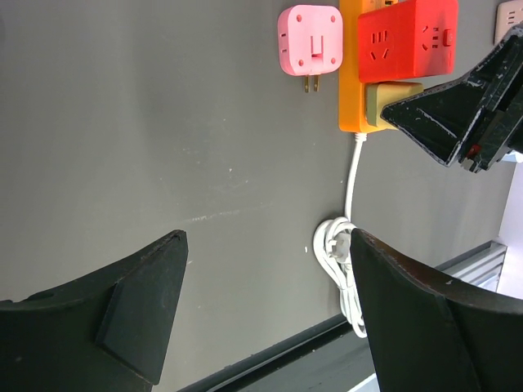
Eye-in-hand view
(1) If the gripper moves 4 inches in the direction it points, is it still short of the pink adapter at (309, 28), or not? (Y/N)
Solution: Y.
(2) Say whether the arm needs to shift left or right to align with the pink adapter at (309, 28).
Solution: right
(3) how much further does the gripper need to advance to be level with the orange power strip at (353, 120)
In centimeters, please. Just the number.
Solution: 19.5
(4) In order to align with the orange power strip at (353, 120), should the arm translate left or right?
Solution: right
